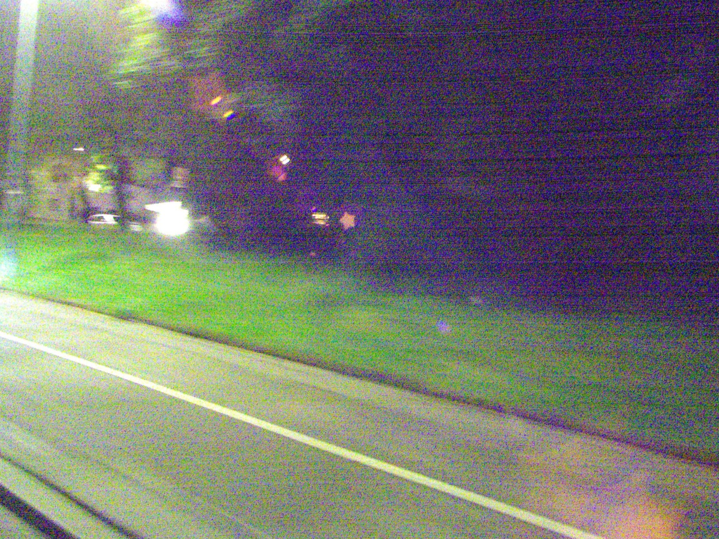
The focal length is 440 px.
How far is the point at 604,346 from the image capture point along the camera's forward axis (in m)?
5.63

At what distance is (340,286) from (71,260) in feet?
24.4

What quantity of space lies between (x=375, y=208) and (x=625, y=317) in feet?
21.2

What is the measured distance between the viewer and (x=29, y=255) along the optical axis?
12.3 meters

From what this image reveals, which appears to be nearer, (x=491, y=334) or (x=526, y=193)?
(x=491, y=334)

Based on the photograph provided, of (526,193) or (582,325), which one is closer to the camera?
(582,325)

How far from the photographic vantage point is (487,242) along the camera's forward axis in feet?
43.9

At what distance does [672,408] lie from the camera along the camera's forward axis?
14.0 feet

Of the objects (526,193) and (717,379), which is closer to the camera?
(717,379)

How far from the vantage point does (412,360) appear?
5488 millimetres

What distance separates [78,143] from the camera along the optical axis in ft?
55.7

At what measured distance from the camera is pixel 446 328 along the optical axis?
21.1 ft

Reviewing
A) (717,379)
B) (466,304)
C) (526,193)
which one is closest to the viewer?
(717,379)

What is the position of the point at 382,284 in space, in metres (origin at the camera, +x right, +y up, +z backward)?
(0.44, -0.29, -8.39)

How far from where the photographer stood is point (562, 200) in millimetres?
8364

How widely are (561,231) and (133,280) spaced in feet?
40.7

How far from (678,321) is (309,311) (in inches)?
220

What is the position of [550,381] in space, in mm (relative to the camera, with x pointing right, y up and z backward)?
(2162, -1215, -4916)

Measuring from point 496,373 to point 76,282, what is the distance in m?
8.56

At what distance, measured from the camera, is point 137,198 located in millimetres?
59662

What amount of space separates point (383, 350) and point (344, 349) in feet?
1.83

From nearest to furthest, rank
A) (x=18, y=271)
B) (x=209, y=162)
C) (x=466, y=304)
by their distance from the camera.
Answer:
(x=466, y=304) < (x=18, y=271) < (x=209, y=162)

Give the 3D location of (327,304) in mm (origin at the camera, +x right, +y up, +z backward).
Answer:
(-526, -561, -7431)
